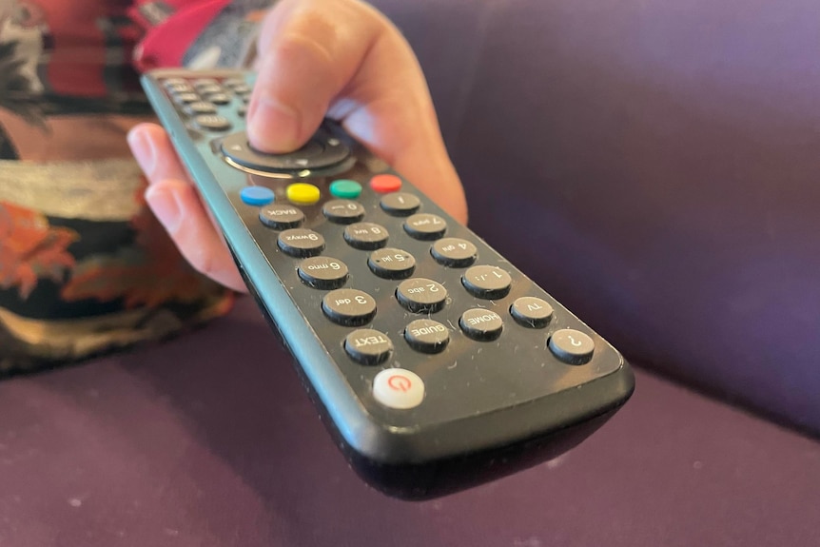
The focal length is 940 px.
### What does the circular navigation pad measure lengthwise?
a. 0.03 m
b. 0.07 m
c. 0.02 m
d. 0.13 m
a

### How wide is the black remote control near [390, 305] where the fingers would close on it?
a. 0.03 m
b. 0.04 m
b

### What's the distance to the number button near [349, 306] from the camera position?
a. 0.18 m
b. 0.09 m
a

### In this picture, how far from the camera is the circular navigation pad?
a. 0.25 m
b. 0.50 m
a

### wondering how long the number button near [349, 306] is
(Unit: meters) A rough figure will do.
0.01 m.

